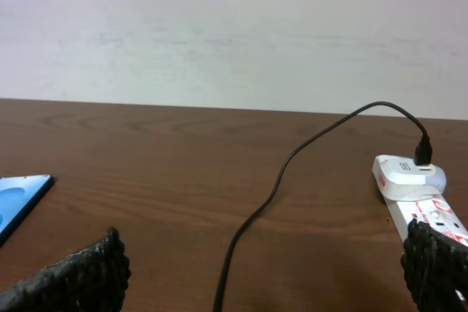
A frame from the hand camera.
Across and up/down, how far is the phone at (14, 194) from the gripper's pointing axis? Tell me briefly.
Go 32.2 centimetres to the left and 12.8 centimetres down.
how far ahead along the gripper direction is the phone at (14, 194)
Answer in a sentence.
Along the tool axis, the phone at (14, 194) sits beyond the tool tip by 23.5 centimetres.
